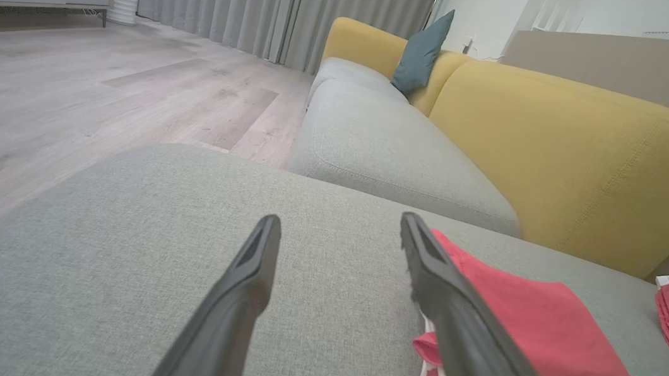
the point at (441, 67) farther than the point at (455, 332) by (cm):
164
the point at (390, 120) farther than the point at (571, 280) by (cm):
61
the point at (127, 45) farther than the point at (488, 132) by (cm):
113
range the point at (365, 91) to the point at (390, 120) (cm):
43
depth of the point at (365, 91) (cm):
141
